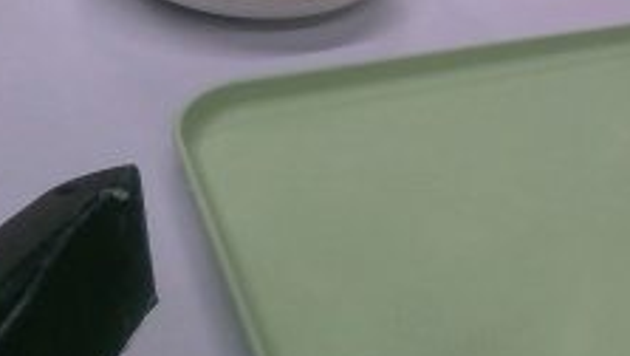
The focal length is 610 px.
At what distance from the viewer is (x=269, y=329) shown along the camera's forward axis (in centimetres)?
18.6

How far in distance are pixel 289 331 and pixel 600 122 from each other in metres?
0.189

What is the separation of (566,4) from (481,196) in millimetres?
216

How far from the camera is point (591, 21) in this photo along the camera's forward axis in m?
0.370

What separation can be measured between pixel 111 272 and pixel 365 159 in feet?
0.572

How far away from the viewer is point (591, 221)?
23.3cm

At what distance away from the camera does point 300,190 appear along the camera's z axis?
0.231 meters

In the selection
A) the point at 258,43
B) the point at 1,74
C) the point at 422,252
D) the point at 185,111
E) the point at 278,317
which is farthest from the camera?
the point at 258,43

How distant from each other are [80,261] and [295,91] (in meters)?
0.206

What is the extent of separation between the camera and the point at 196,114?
24.9 cm

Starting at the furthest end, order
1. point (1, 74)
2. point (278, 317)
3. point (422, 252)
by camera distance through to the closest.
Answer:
point (1, 74) > point (422, 252) > point (278, 317)

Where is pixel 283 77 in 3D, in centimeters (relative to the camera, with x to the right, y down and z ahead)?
(-1.3, -4.4, 26.9)

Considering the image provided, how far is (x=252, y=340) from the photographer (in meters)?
0.171

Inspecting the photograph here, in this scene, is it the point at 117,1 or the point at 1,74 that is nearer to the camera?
the point at 1,74

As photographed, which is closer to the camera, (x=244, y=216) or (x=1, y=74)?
(x=244, y=216)

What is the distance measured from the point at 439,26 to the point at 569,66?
7.6 centimetres

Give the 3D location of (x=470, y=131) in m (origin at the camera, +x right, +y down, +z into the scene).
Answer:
(0.070, -0.021, 0.268)

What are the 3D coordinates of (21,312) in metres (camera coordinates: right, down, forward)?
(-0.029, 0.013, 0.064)

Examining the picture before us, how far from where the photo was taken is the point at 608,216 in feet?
0.775

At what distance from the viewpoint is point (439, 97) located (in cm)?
28.4

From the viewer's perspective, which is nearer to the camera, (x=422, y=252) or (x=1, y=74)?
(x=422, y=252)

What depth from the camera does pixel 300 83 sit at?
0.895 feet

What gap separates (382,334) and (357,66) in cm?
13.6
